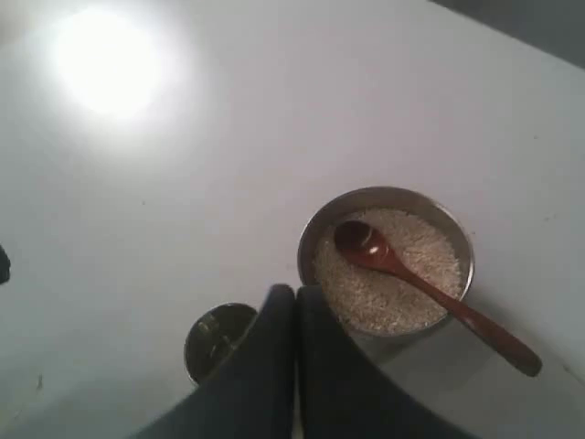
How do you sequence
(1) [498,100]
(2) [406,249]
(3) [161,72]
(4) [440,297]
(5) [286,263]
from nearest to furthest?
(4) [440,297] < (2) [406,249] < (5) [286,263] < (1) [498,100] < (3) [161,72]

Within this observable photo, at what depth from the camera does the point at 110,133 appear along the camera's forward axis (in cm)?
62.1

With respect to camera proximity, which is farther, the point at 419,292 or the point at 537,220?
the point at 537,220

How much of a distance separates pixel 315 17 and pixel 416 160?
334mm

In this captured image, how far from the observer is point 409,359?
1.231ft

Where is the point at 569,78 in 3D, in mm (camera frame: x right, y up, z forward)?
(334, 146, 547)

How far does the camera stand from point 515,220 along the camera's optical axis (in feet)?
1.446

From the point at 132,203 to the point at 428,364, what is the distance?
36.6 centimetres

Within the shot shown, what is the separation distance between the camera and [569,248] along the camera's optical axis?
41.5 centimetres

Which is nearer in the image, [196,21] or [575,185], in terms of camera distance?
[575,185]

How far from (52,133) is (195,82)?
0.694ft

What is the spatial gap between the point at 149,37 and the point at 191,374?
60.1 centimetres

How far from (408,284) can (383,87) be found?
1.032 feet

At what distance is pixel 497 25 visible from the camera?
24.69 inches

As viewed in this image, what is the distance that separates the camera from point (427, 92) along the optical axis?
571mm

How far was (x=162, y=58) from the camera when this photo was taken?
2.322 ft

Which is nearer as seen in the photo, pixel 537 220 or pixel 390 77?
pixel 537 220

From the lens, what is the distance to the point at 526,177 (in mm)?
469

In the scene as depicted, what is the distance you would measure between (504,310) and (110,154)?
492mm

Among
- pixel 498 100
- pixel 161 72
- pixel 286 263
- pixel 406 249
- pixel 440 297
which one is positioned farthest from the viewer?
pixel 161 72

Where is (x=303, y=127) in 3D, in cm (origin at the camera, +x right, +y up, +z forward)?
(1.6, 9.1, 56.7)

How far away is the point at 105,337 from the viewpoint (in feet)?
1.427

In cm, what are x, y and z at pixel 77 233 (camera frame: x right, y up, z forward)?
(-24.5, -3.9, 52.1)
